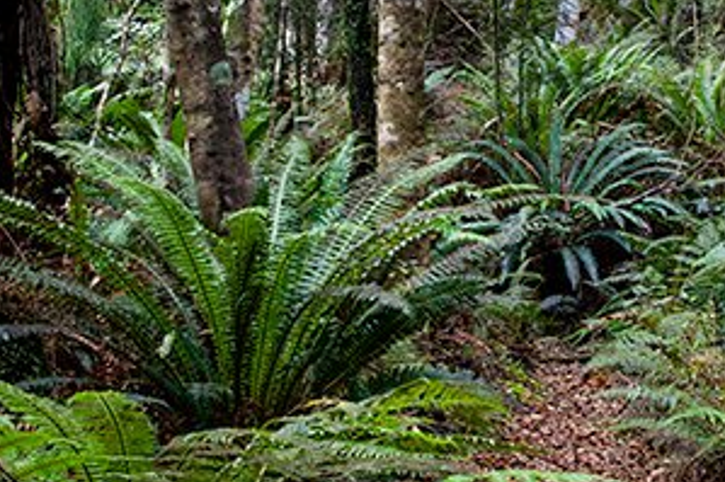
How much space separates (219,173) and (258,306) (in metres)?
1.03

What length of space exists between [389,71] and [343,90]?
409 cm

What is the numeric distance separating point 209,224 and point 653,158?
14.5ft

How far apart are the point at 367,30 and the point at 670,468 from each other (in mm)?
3890

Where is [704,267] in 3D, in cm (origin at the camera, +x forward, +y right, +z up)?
(589, 176, -14)

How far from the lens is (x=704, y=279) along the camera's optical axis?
5910 millimetres

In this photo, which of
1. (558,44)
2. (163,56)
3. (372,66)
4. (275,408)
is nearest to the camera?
(275,408)

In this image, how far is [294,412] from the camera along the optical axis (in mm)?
3485

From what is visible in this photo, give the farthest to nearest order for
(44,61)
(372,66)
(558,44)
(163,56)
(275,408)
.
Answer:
(163,56), (558,44), (372,66), (44,61), (275,408)

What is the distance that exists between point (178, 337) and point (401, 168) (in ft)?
3.75

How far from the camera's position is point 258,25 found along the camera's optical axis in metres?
8.48

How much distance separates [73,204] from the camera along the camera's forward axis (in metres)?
3.75

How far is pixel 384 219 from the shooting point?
3867 millimetres

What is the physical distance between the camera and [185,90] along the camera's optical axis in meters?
4.42

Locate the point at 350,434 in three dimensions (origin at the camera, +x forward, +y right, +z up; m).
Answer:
(2.71, -0.03, -0.45)

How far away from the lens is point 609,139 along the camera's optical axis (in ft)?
25.9

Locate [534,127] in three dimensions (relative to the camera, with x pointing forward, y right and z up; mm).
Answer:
(8087, 1201, 795)

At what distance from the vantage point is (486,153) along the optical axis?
8.05m

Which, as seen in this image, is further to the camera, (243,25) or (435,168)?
(243,25)

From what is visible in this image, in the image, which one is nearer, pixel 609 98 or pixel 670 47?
pixel 609 98

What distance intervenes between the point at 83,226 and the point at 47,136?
1.70m

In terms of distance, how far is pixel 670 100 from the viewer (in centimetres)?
847
